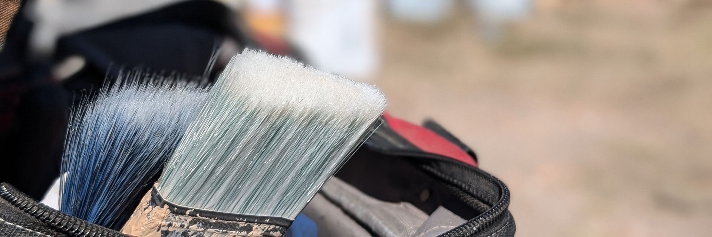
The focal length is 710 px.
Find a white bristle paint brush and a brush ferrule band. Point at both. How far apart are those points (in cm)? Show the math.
White bristle paint brush: at (268, 137), depth ≈ 34.7 cm
Brush ferrule band: at (216, 215), depth ≈ 33.8 cm
Offset in the image plane ≈ 4.4 cm
Depth offset = 34.7 - 33.8 = 0.9 cm
Straight-line distance = √(offset in the image plane² + depth offset²) = √(4.4² + 0.9²) = 4.5 cm
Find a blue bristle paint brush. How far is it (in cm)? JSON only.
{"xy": [122, 146], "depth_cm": 36.4}
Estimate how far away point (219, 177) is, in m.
0.348
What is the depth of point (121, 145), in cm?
36.3
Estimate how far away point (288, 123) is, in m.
0.342
